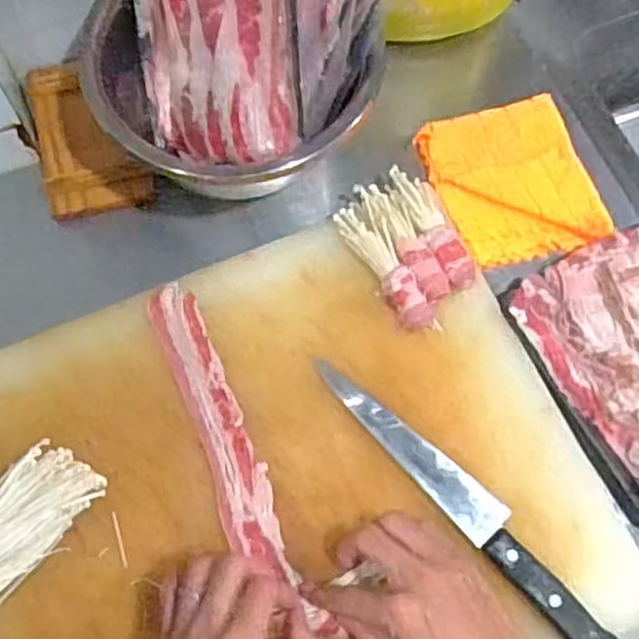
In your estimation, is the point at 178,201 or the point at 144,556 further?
the point at 178,201

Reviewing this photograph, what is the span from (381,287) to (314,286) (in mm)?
57

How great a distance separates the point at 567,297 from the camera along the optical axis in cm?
64.9

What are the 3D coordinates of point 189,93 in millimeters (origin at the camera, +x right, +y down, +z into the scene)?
(-113, -197, 640)

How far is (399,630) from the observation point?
0.480 meters

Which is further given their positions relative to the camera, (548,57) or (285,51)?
(548,57)

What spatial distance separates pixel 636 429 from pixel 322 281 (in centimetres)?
27.7

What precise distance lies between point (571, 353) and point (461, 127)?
0.230 meters

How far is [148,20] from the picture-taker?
64.3 centimetres

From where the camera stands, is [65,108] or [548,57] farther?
[548,57]

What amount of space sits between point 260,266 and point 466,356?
0.621 ft

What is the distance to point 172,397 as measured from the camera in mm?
605

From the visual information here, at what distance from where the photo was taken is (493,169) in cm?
69.7

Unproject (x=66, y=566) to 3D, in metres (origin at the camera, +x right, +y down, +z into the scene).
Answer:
(-0.192, 0.188, 0.555)

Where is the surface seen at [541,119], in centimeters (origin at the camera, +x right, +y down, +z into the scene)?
(20.5, -18.6, 71.3)

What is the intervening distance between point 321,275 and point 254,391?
0.386 ft

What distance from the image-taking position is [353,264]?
0.650 m

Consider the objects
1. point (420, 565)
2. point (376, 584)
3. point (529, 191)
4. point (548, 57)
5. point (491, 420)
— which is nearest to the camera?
point (420, 565)

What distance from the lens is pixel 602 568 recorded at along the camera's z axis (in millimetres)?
580

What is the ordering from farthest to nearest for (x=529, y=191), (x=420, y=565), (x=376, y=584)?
(x=529, y=191), (x=376, y=584), (x=420, y=565)

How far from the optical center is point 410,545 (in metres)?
0.519

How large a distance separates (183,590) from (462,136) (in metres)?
0.465

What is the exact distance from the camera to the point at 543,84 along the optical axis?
81.9 centimetres
